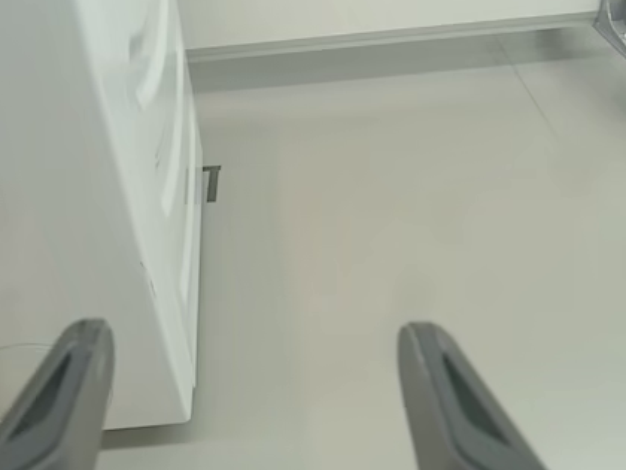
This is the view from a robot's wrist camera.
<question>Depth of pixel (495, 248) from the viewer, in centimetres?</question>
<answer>About 71.9 cm</answer>
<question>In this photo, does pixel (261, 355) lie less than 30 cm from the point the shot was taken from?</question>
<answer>Nope</answer>
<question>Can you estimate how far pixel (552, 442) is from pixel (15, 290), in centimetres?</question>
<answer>About 38.7 cm</answer>
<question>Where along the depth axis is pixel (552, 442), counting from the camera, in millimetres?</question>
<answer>About 544 mm</answer>
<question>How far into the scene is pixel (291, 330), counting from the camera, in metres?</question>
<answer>About 0.639 m</answer>
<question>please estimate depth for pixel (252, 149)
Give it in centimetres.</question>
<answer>About 88.0 cm</answer>
